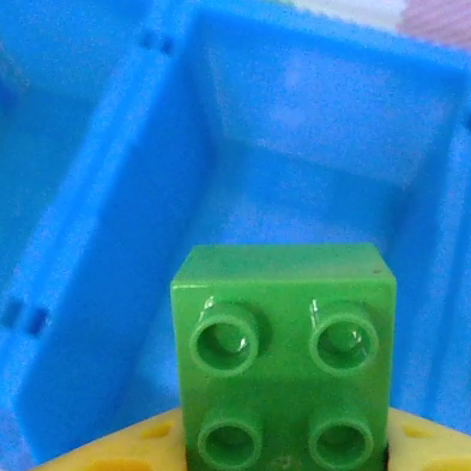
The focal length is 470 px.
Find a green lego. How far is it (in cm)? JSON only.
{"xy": [284, 327], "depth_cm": 6.6}
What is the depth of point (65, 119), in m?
0.33
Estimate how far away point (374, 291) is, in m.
0.07
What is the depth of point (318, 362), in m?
0.06
